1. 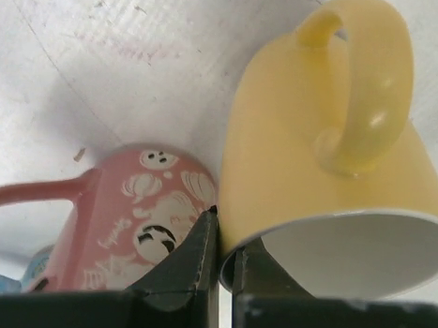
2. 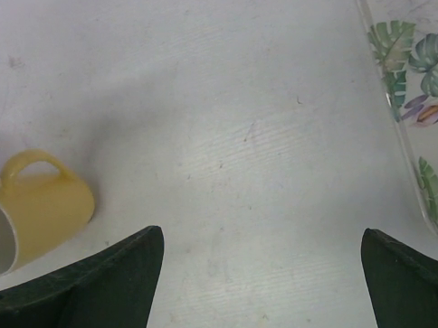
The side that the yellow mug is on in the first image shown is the right.
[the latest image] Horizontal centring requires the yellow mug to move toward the right.
